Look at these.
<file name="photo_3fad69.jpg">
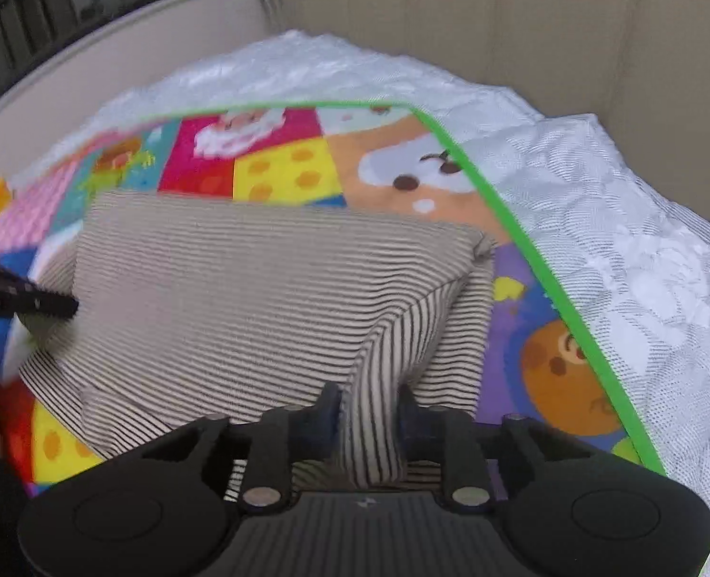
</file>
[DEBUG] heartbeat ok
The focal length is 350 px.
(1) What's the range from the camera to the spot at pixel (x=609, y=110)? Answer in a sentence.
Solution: The estimated depth of the spot at pixel (x=609, y=110) from the camera is 272 mm.
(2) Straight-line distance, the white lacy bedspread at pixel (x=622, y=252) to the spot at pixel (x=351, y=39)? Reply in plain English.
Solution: Straight-line distance, the white lacy bedspread at pixel (x=622, y=252) to the spot at pixel (x=351, y=39): 629 mm.
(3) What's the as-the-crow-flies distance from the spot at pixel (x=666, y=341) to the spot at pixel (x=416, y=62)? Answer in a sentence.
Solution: The spot at pixel (x=416, y=62) lies at a distance from the spot at pixel (x=666, y=341) of about 524 mm.
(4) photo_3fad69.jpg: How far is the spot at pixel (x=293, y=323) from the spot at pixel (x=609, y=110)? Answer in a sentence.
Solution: The segment joining the spot at pixel (x=293, y=323) and the spot at pixel (x=609, y=110) has a length of 382 mm.
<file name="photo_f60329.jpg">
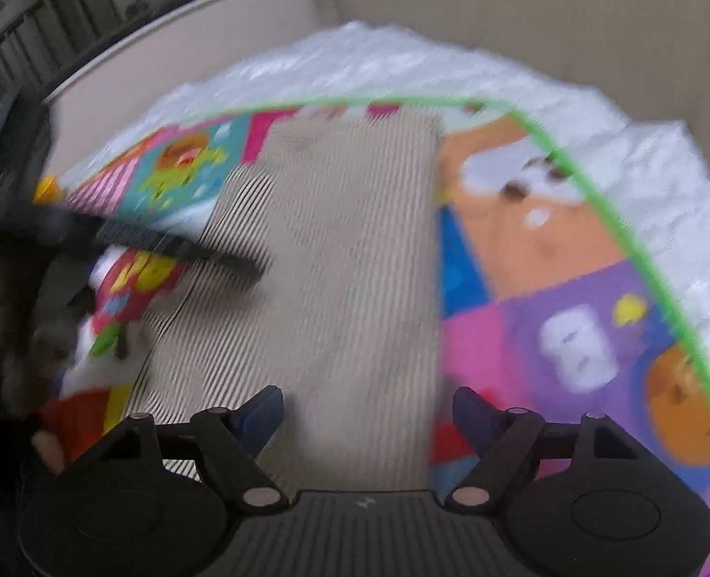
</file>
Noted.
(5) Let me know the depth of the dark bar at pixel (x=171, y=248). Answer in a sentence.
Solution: The photo places the dark bar at pixel (x=171, y=248) at a depth of 150 mm.
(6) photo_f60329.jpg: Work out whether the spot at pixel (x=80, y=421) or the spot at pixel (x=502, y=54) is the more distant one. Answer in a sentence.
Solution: In terms of distance to the camera, between the spot at pixel (x=80, y=421) and the spot at pixel (x=502, y=54) the larger belongs to the spot at pixel (x=502, y=54).
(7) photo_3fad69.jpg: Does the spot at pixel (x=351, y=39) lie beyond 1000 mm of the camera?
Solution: no
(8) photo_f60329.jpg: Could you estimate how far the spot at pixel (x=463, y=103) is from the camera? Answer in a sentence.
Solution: Measured from the camera, the spot at pixel (x=463, y=103) is 350 mm away.
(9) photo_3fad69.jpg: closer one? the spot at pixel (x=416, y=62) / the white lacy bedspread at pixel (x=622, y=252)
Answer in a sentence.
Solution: When the spot at pixel (x=416, y=62) and the white lacy bedspread at pixel (x=622, y=252) are compared by distance to the camera, the closer is the white lacy bedspread at pixel (x=622, y=252).
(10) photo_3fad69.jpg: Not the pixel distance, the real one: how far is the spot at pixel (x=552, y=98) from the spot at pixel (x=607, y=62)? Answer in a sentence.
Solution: The vector from the spot at pixel (x=552, y=98) to the spot at pixel (x=607, y=62) has a length of 93 mm.
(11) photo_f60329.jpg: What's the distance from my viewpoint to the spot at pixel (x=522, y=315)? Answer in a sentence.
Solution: From the look of it, the spot at pixel (x=522, y=315) is 189 mm from the camera.
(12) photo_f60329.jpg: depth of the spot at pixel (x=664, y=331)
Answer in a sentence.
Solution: The estimated depth of the spot at pixel (x=664, y=331) from the camera is 156 mm.
